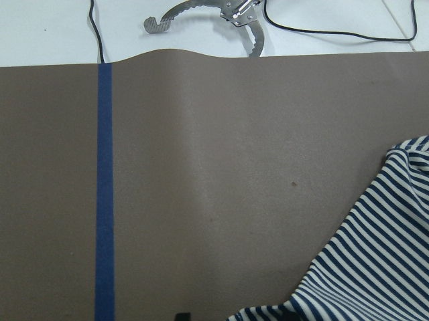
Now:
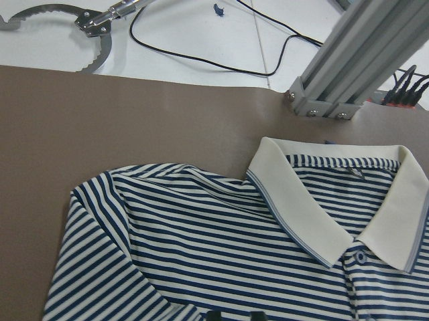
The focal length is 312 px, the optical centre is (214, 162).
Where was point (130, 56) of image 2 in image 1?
[275, 40]
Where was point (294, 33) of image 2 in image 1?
out of view
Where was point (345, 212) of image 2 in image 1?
out of view
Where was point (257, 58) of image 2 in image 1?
[391, 24]
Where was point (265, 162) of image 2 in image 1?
out of view
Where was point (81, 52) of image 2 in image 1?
[230, 44]
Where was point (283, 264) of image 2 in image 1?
out of view
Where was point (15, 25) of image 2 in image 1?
[166, 26]
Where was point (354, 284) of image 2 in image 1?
out of view
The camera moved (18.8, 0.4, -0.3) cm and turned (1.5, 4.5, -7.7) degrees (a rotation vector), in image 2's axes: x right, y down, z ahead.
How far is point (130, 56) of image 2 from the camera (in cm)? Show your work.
In image 1: (275, 40)
Lens distortion: small
With the camera's turn undone = (275, 40) rotated by (-1.5, -4.5, 7.7) degrees = (264, 58)
Disparity in x = 264 − 130 = 134 px
Pixels from centre = 264 − 214 = 50 px
Depth = (focal length × move right − pixels from centre × move ahead) / disparity = (312 × 18.8 − 50 × (-0.3)) / 134 = (5865.6 − (-15)) / 134 = 5880.6 / 134 = 43.9 cm
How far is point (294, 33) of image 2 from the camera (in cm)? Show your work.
In image 1: out of view, so can't triangulate
Depth by eye ≈ 55.7 cm
